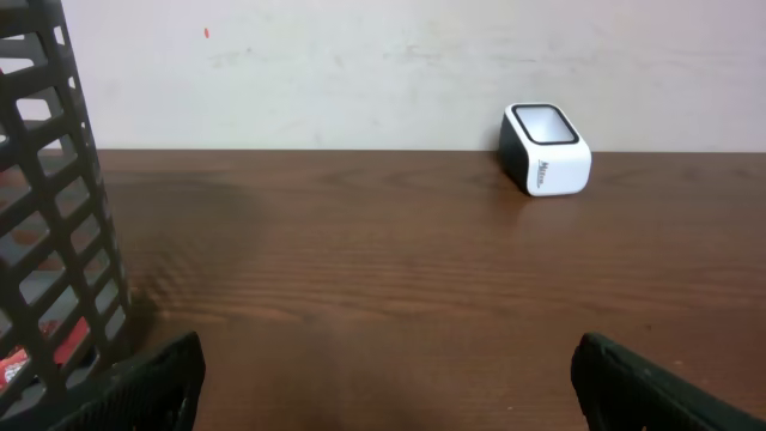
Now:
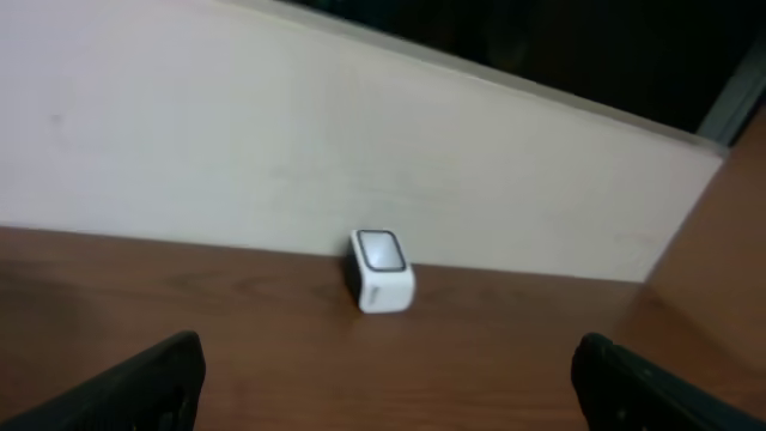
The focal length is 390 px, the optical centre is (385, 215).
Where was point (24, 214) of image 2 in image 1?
[198, 138]
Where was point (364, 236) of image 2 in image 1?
[521, 112]
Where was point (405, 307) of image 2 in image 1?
[582, 186]
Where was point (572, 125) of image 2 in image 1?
out of view
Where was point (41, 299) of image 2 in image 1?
[220, 197]
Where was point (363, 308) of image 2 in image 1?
[531, 190]
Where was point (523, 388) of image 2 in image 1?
out of view
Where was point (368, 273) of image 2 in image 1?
[532, 148]
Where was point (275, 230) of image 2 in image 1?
[418, 127]
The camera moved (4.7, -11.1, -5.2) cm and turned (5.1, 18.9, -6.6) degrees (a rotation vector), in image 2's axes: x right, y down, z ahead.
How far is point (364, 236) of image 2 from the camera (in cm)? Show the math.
Match in image 1: (521, 112)
Lens distortion: small
Without the rotation = (521, 112) rotated by (-5.1, -18.9, 6.6) degrees = (394, 161)
Disparity in y = 161 - 236 = -75 px
Pixels from centre = 161 - 215 = -54 px
Depth = (focal length * move down - pixels from centre * move ahead) / disparity = (390 * (-11.1) - (-54) * (-5.2)) / (-75) = (-4329 - 280.8) / (-75) = -4609.8 / (-75) = 61.5 cm
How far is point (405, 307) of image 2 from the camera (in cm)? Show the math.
Match in image 1: (582, 186)
Lens distortion: small
Without the rotation = (582, 186) rotated by (-5.1, -18.9, 6.6) degrees = (439, 236)
Disparity in y = 236 - 307 = -71 px
Pixels from centre = 236 - 215 = 21 px
Depth = (focal length * move down - pixels from centre * move ahead) / disparity = (390 * (-11.1) - 21 * (-5.2)) / (-71) = (-4329 - (-109.2)) / (-71) = -4219.8 / (-71) = 59.4 cm
